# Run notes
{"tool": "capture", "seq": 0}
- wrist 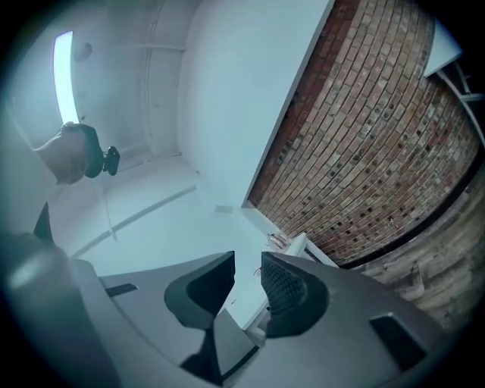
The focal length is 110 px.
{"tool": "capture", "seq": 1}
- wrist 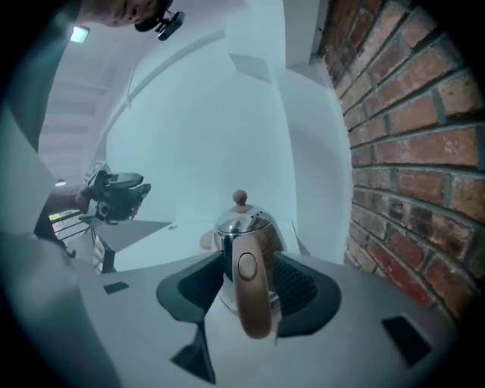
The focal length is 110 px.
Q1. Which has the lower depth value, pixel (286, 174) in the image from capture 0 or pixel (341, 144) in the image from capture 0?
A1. pixel (341, 144) in the image from capture 0

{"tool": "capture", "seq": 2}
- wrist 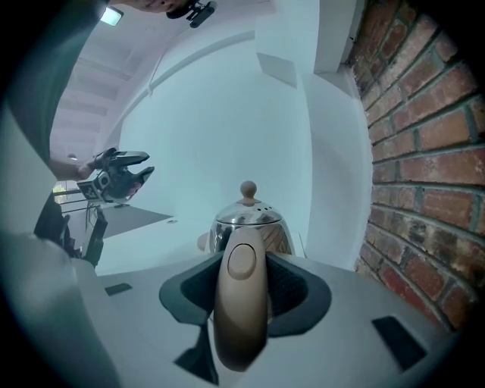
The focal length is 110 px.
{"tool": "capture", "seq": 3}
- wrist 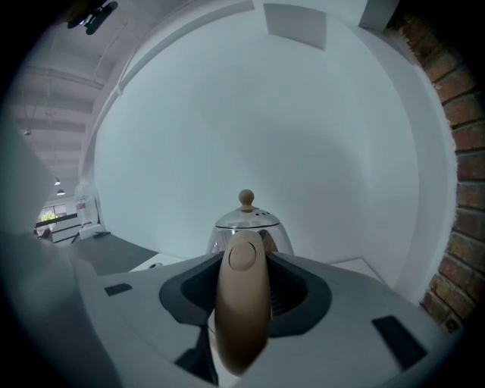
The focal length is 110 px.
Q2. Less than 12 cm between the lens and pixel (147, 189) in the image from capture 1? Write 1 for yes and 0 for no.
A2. 0

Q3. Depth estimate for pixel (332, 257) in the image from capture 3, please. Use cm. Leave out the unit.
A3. 24

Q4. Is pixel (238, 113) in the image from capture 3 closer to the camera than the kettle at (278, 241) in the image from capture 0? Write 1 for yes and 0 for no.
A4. 1

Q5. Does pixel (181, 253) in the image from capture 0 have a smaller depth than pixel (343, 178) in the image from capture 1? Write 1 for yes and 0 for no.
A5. 0

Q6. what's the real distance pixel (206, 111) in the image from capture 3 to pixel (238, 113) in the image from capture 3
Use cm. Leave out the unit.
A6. 11

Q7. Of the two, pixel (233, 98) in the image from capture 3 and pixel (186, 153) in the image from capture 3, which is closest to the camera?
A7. pixel (233, 98) in the image from capture 3

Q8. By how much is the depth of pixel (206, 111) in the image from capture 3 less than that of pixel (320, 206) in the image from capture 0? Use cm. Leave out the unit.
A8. 53

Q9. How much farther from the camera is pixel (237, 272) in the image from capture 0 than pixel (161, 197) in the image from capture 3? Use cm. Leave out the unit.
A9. 63

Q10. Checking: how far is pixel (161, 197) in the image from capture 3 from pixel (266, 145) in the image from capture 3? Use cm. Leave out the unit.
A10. 40

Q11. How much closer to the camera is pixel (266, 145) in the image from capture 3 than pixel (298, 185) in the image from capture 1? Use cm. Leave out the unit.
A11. 9

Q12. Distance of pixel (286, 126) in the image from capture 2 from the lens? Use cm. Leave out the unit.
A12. 44

